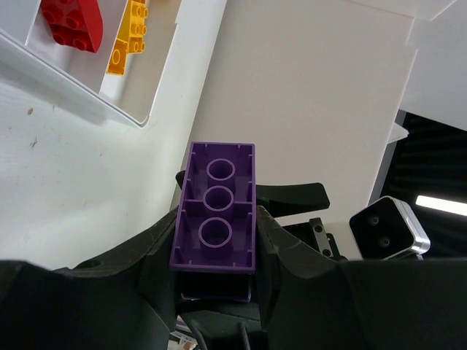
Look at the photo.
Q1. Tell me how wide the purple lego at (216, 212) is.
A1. About 0.032 m

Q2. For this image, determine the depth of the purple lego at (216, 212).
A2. About 0.119 m

